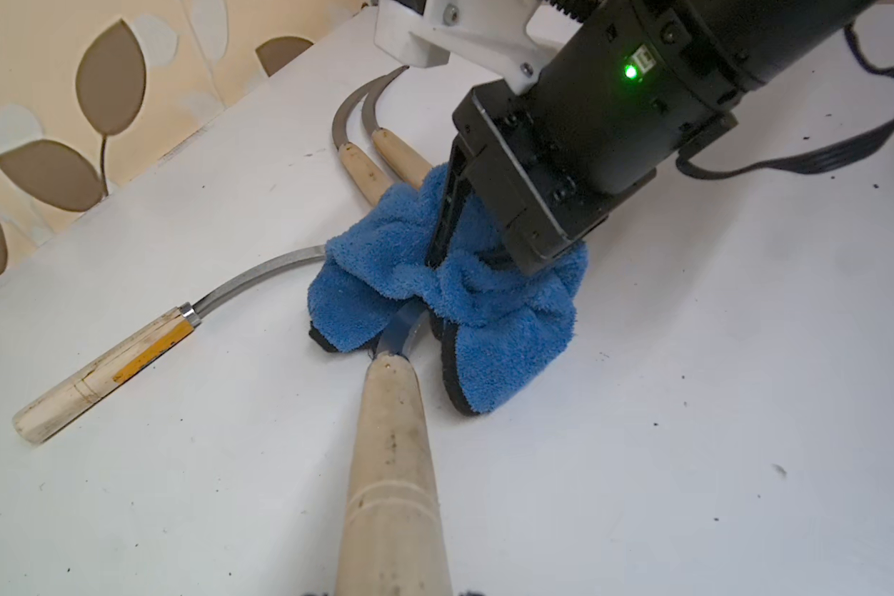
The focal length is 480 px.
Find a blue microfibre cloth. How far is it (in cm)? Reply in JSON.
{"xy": [507, 316], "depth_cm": 25.5}
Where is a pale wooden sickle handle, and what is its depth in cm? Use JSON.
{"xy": [74, 396], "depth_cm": 33.6}
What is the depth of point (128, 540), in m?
0.27
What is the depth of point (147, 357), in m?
0.35
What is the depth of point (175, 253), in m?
0.44
